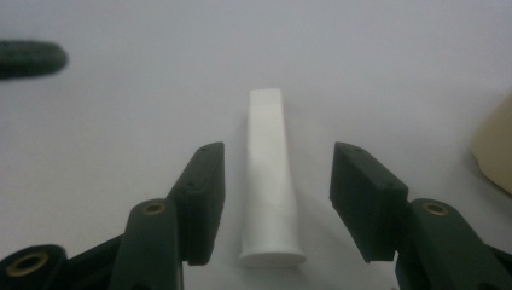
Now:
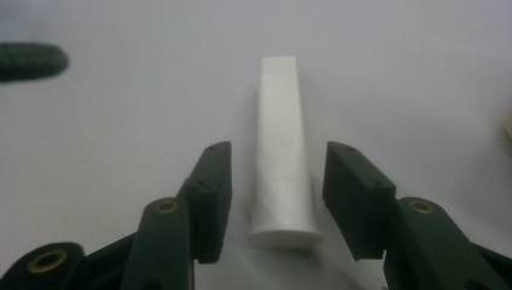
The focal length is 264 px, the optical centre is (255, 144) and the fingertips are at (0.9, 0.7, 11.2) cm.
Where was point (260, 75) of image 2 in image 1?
[248, 108]
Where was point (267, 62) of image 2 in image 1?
[255, 94]
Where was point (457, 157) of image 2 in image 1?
[429, 177]
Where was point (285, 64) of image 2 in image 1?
[272, 96]
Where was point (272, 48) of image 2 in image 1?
[260, 85]
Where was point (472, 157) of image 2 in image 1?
[443, 177]
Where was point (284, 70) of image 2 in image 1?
[270, 103]
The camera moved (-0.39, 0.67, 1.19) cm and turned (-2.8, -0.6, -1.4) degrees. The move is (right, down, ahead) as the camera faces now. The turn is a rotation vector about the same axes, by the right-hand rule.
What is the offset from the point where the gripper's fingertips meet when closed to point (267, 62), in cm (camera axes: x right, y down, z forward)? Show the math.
Match in image 1: (255, 94)
Lens distortion: small
With the camera's turn undone = (255, 94) rotated by (2.8, 0.6, 1.4) degrees = (259, 81)
Disparity in y = 81 - 62 = 19 px
Pixels from centre = 81 - 144 = -63 px
Depth = (focal length * move down - pixels from centre * move ahead) / disparity = (264 * 0.67 - (-63) * 1.19) / 19 = (176.88 - (-74.97)) / 19 = 251.85 / 19 = 13.3 cm
Right of the camera = (x - centre x) * depth / focal length = (267 - 255) * 13.3 / 264 = 0.6 cm
Down from the camera = (y - centre y) * depth / focal length = (62 - 144) * 13.3 / 264 = -4.1 cm
From the fingertips = (right, down, depth) - fingertips = (0.6, -4.1, 13.3) - (0.9, 0.7, 11.2) = (-0.3, -4.8, 2.1) cm
Would closing now pinch that exact spot? no
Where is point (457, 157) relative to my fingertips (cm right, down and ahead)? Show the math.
Match in image 1: (429, 177)
Lens distortion: small
With the camera's turn undone = (429, 177) rotated by (2.8, 0.6, 1.4) degrees = (431, 168)
Disparity in x = 431 - 457 = -26 px
Pixels from centre = 431 - 255 = 176 px
Depth = (focal length * move right - pixels from centre * move ahead) / disparity = (264 * (-0.39) - 176 * 1.19) / (-26) = (-102.96 - 209.44) / (-26) = -312.4 / (-26) = 12.0 cm
Right of the camera = (x - centre x) * depth / focal length = (457 - 255) * 12.0 / 264 = 9.2 cm
Down from the camera = (y - centre y) * depth / focal length = (157 - 144) * 12.0 / 264 = 0.6 cm
From the fingertips = (right, down, depth) - fingertips = (9.2, 0.6, 12.0) - (0.9, 0.7, 11.2) = (8.3, -0.1, 0.8) cm
Would closing now pinch that exact spot? no
